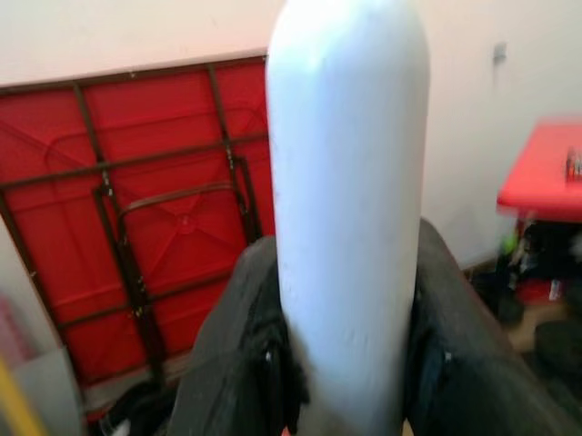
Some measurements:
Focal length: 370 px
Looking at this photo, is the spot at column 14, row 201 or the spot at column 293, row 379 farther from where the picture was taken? the spot at column 14, row 201
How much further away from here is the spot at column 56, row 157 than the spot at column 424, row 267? Close to 85.1 centimetres.
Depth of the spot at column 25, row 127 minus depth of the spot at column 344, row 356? The gap is 82.2 centimetres.
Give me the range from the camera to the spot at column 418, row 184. The depth is 6.2 centimetres.
